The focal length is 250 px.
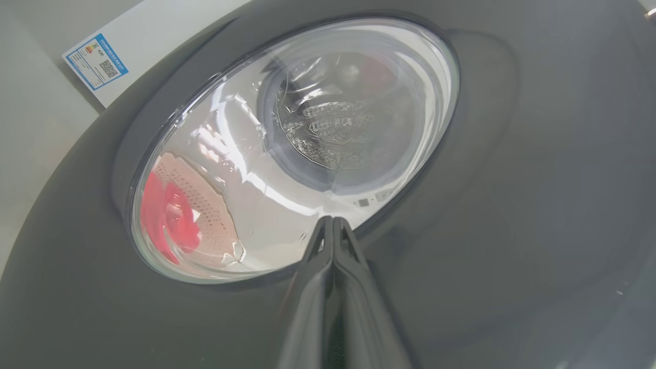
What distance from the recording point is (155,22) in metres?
0.32
